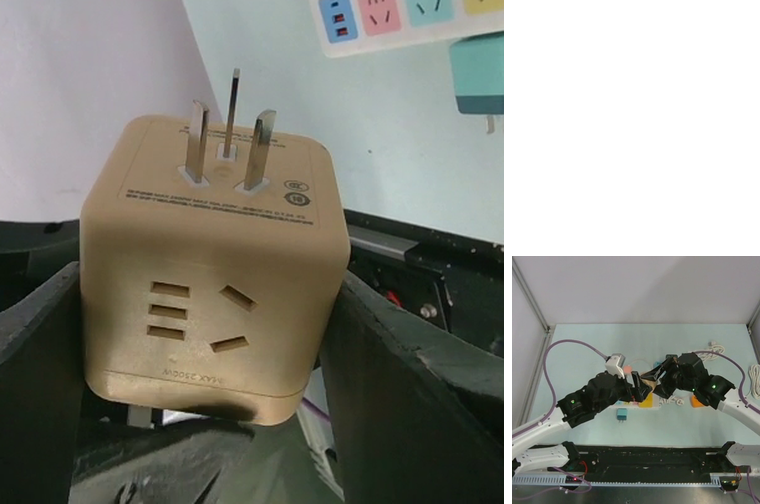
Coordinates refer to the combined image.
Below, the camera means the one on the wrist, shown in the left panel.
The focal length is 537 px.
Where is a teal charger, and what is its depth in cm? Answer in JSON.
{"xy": [493, 77], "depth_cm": 30.9}
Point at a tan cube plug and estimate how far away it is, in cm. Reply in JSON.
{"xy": [210, 236], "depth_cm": 10.5}
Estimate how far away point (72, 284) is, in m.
0.12
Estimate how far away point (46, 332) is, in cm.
10.1
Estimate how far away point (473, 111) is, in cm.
33.0
